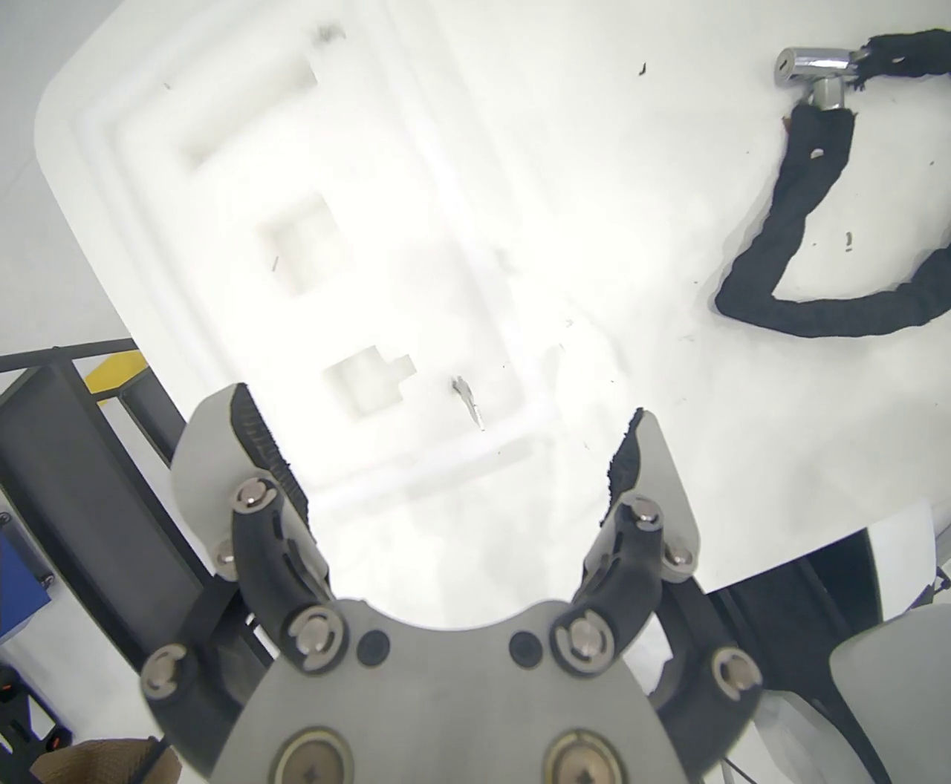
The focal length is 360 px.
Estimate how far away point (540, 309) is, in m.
0.233
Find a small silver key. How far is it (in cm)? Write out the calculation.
Position in the image: (467, 398)
Endpoints: (454, 377), (483, 421)
Size in the image = √((483 − 454)² + (421 − 377)²) = 53 px
Real size ≈ 3.2 cm
Distance = focal length × real size / size in the image = 360 × 3.2 / 53 = 21.7 cm
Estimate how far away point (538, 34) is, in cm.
19.5
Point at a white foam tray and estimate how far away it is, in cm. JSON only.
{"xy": [244, 149], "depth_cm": 19.8}
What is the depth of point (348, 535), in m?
0.294
